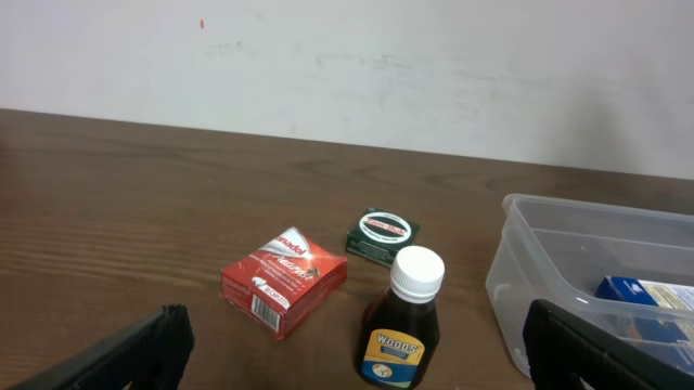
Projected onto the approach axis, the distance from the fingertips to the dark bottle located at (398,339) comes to 8.9 cm.
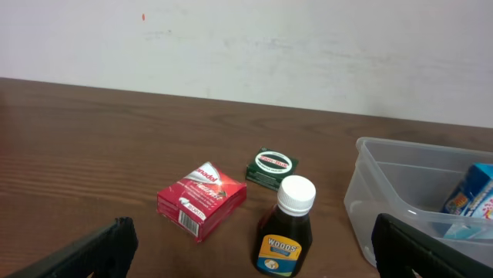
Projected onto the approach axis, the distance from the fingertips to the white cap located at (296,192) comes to 9.3 cm.
